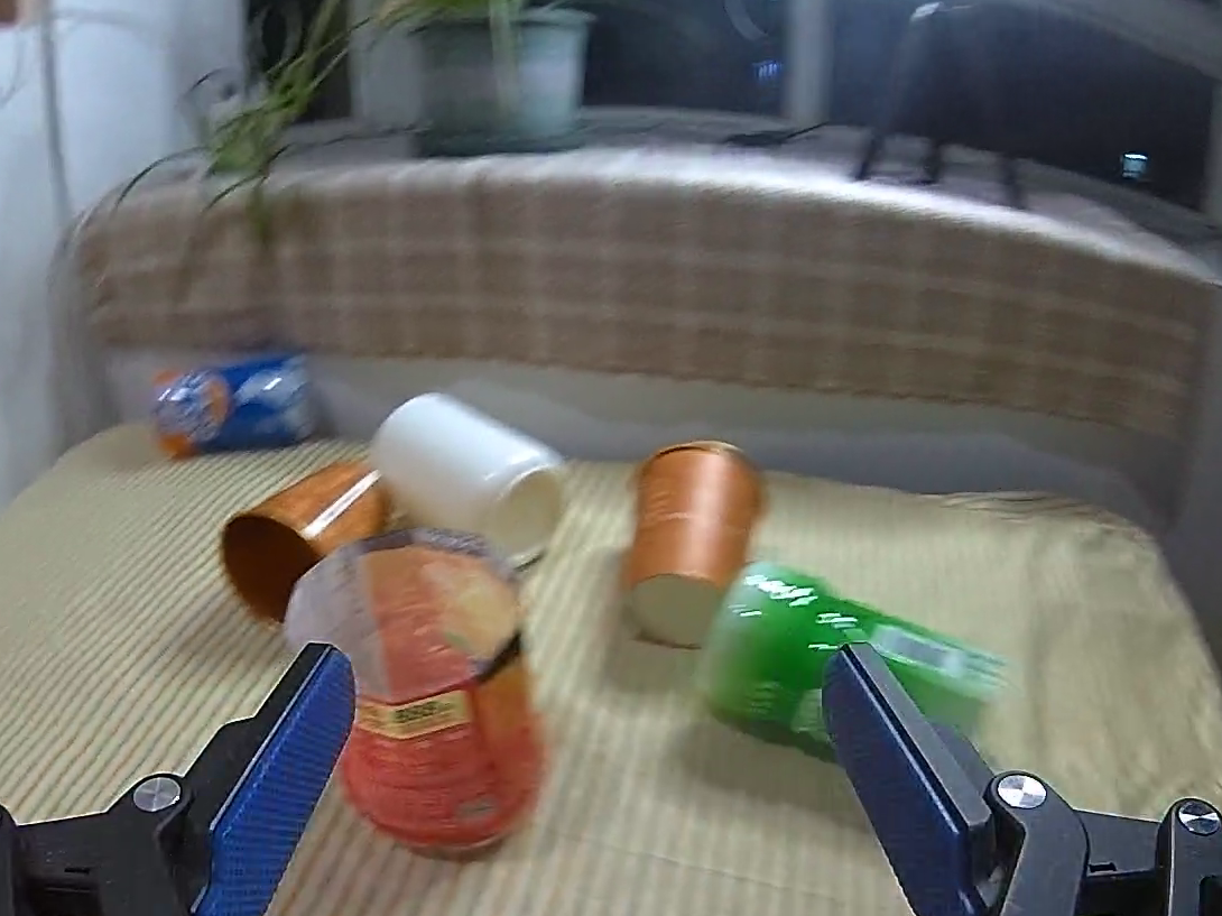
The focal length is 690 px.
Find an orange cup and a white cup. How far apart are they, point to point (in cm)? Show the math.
Orange cup: at (699, 491), depth: about 33.1 cm
White cup: at (455, 465), depth: about 35.1 cm
Difference across the image: about 12.2 cm
Depth difference = 35.1 - 33.1 = 2.0 cm
Total distance = sqrt(difference across the image^2 + depth difference^2) = sqrt(12.2^2 + 2.0^2) = 12.4 cm
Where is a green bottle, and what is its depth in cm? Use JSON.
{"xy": [779, 622], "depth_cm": 25.4}
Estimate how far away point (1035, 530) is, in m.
0.379
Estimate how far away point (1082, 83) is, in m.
0.854
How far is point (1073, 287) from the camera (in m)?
0.361
